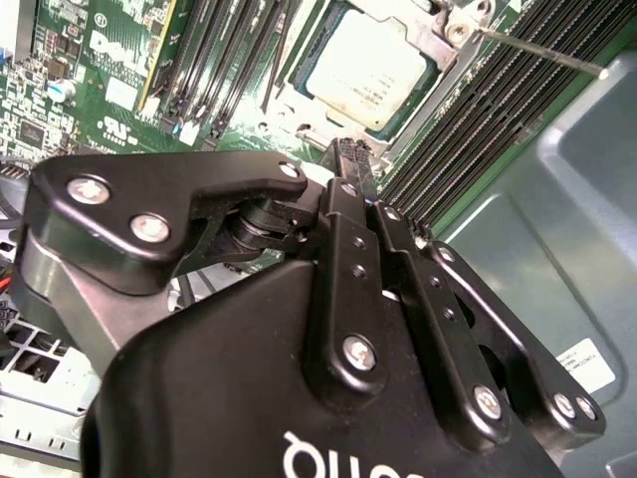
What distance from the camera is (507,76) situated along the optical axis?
0.580 feet

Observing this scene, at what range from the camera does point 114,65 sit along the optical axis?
0.181 m

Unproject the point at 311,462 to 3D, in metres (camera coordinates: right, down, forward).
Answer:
(-0.001, 0.032, 0.056)

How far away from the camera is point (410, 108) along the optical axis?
0.186m

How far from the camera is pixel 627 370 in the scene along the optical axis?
0.387 feet

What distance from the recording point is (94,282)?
71mm

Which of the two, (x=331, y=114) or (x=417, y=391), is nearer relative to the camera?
(x=417, y=391)

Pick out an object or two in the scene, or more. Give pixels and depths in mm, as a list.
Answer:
- cpu (370,68): 171 mm

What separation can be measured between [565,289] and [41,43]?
0.246 m

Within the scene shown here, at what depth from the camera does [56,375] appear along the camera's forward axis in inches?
8.46

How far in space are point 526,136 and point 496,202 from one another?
0.035 meters

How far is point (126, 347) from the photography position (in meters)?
0.060

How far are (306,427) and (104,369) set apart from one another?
37 millimetres

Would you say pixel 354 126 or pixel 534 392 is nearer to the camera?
pixel 534 392

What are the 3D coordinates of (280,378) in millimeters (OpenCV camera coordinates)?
(-6, 23, 65)

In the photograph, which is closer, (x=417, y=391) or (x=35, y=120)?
(x=417, y=391)

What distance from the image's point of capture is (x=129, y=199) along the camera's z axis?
0.248 ft

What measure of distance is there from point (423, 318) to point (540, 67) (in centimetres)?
14.8
